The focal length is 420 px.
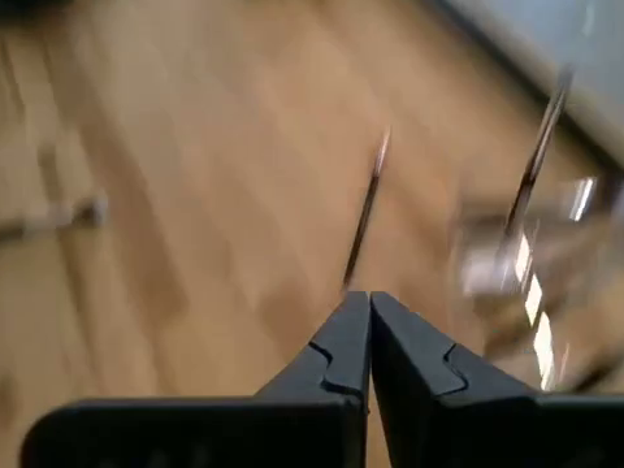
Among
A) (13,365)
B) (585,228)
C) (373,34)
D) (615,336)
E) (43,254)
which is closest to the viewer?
(615,336)

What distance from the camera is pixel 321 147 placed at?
1.214ft

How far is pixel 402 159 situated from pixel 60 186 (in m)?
0.312

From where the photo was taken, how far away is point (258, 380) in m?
0.301

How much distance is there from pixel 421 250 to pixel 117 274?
0.245 meters

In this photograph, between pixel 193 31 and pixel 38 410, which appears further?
pixel 193 31

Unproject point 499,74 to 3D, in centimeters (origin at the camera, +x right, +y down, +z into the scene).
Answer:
(16.8, -14.2, 36.9)

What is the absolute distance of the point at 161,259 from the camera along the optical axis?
35.2 cm

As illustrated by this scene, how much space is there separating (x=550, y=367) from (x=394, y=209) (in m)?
0.155

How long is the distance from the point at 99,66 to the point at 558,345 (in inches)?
19.65

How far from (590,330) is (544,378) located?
4.7 centimetres

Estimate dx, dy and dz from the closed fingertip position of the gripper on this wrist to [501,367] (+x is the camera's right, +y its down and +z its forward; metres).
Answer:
(0.109, 0.069, 0.165)

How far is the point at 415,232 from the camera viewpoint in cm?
32.4

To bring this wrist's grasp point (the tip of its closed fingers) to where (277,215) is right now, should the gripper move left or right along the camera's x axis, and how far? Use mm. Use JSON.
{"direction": "left", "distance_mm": 44}

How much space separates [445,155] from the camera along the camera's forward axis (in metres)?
0.346

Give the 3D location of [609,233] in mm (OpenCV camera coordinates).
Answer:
(217, -1, 296)

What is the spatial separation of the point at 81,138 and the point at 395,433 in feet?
1.433

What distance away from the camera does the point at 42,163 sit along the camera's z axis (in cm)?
41.7

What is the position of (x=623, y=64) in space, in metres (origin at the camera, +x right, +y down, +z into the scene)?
(0.268, -0.146, 0.349)

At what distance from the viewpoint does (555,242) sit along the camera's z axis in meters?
0.301

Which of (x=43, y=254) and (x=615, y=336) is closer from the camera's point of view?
(x=615, y=336)

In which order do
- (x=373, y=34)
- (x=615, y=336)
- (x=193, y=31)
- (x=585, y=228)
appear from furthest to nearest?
(x=193, y=31)
(x=373, y=34)
(x=585, y=228)
(x=615, y=336)

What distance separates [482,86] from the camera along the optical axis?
36.7cm

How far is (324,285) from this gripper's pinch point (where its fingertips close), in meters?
0.212

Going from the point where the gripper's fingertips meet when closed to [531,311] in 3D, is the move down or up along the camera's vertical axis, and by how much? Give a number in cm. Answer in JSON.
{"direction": "down", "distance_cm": 3.4}

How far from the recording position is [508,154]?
336mm

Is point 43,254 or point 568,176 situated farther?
point 43,254
